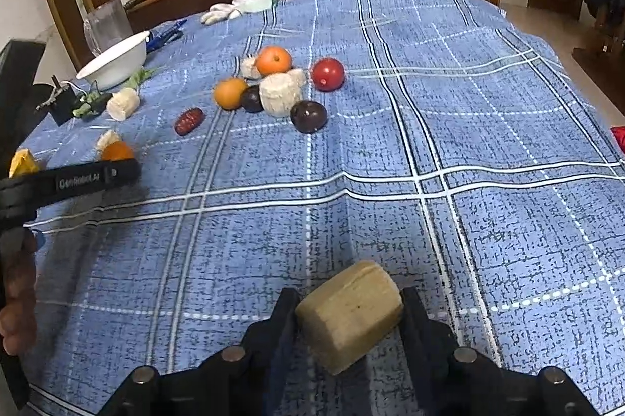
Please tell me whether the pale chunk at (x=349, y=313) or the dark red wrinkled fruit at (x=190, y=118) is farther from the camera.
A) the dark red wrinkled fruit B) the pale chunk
A
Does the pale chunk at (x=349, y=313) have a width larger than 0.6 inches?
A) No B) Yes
B
